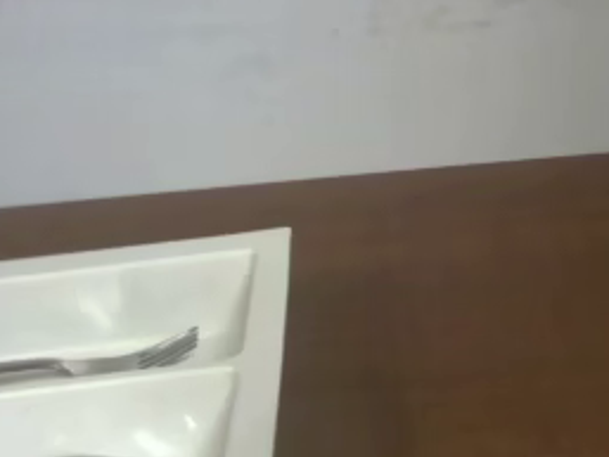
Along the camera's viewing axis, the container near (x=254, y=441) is 29.8 centimeters out.
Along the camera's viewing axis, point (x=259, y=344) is 35.4 centimeters out.
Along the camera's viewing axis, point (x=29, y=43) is 60.4 centimeters out.
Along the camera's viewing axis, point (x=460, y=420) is 35.4 centimeters out.
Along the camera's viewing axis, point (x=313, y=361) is 41.6 centimeters out.
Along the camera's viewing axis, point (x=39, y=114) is 63.0 centimeters out.
